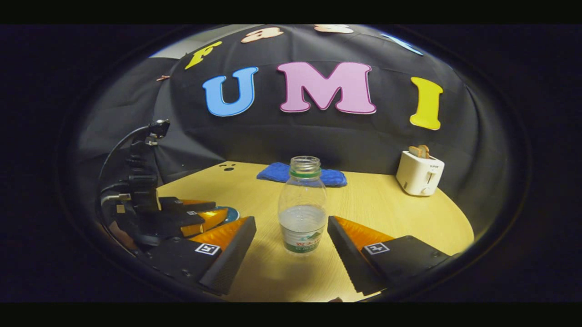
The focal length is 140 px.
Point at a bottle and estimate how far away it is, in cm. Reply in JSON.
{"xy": [303, 195], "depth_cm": 15.4}
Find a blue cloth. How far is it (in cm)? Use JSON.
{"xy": [275, 173], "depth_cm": 55.1}
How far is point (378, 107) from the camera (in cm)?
38.9
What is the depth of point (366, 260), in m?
0.06
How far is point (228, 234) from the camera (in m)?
0.10
